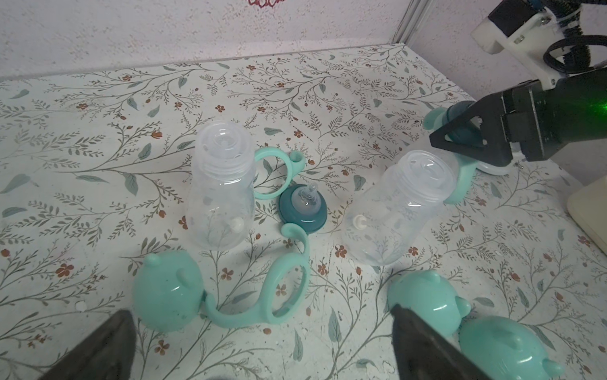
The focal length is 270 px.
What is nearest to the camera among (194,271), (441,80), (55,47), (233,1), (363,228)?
(194,271)

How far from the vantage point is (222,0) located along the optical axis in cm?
48.2

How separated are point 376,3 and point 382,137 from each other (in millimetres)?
396

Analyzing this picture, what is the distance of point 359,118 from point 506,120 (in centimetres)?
25.5

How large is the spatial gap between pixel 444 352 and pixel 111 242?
0.32 metres

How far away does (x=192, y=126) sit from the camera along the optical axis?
1.313ft

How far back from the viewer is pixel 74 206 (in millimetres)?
287

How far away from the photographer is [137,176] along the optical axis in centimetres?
32.9

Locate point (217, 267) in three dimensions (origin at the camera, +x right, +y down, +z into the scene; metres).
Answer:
(-0.098, 0.080, 0.300)

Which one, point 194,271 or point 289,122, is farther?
point 289,122

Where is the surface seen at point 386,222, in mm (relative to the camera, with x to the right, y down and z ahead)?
(84, 30, 299)

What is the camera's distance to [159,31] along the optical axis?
45.7 centimetres

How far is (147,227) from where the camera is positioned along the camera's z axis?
30.0 centimetres

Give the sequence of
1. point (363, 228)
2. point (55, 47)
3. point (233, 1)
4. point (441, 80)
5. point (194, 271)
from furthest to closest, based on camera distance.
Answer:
point (441, 80) > point (233, 1) > point (55, 47) > point (363, 228) > point (194, 271)

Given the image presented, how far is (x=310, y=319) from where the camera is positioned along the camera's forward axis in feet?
0.98

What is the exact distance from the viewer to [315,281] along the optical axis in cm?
32.4

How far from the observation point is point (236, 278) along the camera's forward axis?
11.80 inches

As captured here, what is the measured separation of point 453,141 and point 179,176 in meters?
0.35

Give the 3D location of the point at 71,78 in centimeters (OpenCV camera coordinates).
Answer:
(-38.0, -17.1, 38.7)

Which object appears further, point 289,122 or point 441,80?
point 441,80

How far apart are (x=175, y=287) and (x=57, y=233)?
162 millimetres

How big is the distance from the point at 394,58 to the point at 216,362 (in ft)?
2.35
